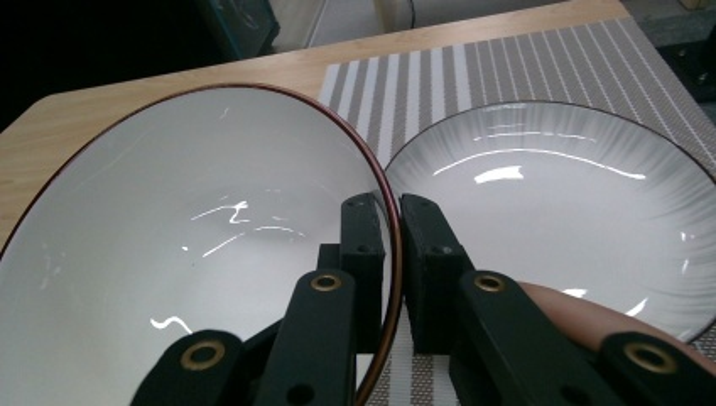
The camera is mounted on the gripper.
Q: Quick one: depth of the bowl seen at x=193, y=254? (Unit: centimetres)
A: About 18.1 centimetres from the camera.
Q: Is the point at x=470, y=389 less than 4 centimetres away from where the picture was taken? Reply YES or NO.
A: NO
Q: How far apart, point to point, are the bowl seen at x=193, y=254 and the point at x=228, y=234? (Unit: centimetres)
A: Looks like 2.0 centimetres.
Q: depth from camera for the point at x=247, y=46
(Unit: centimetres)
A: Maybe 163.7 centimetres.
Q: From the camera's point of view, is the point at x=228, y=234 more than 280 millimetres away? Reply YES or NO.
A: NO
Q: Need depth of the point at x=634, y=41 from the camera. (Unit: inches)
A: Looks like 12.6 inches.
